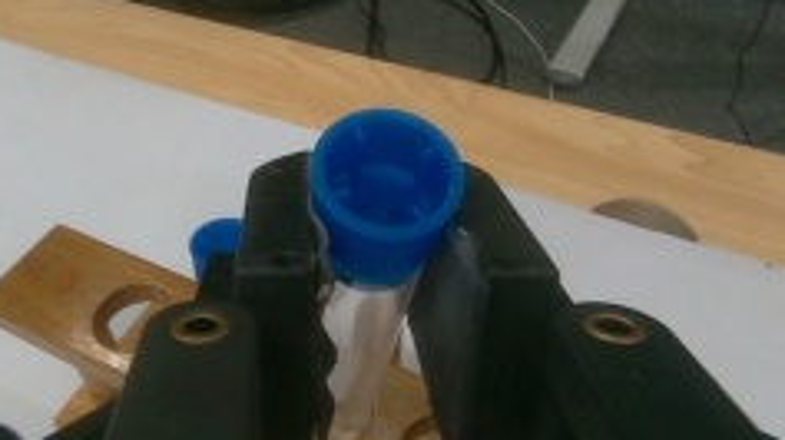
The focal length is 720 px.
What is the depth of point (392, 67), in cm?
45.1
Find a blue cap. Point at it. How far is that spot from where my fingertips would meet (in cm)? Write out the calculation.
Where the fingertips would meet: at (350, 219), depth: about 11.2 cm
Blue cap: at (385, 167), depth: about 9.5 cm
Forward = object depth - fingertip depth = 9.5 - 11.2 = -1.7 cm
Right of the fingertips: about 0.3 cm
Down from the fingertips: about -0.8 cm
Distance = sqrt(forward^2 + right^2 + down^2) = sqrt((-1.7)^2 + 0.3^2 + (-0.8)^2) = 1.9 cm
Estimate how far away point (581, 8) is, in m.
1.597
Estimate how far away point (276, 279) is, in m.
0.076
